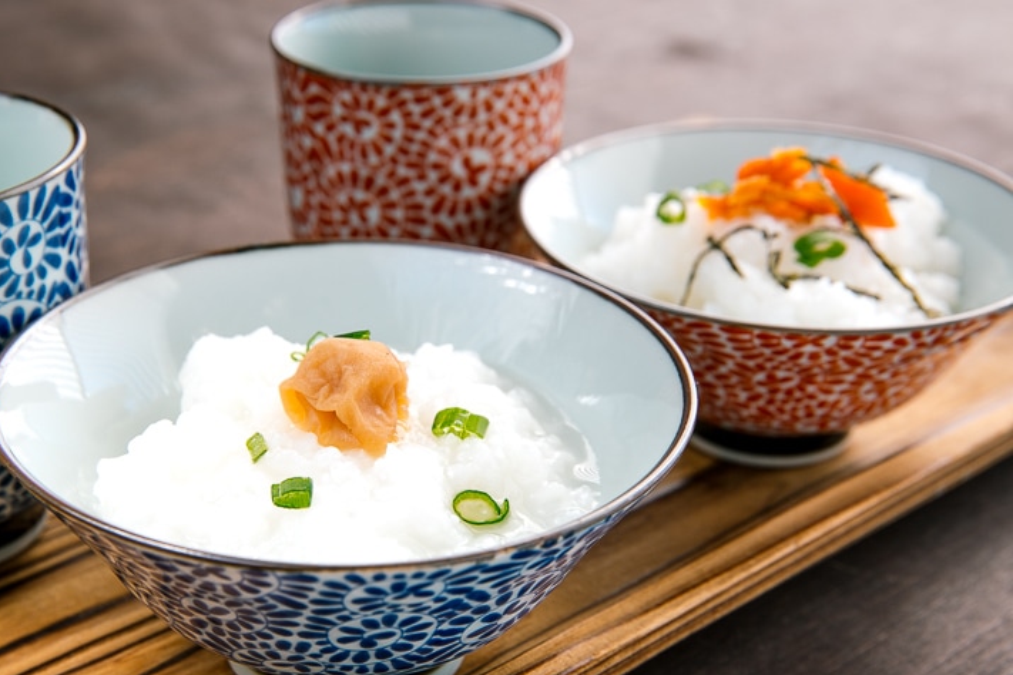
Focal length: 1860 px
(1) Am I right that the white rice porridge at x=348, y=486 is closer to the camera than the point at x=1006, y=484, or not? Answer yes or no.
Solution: Yes.
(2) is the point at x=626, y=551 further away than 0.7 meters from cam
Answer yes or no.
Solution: No.
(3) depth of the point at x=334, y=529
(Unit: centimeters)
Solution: 32.1
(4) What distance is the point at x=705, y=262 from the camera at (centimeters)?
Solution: 42.8
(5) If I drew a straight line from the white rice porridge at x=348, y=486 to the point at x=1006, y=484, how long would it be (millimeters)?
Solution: 178
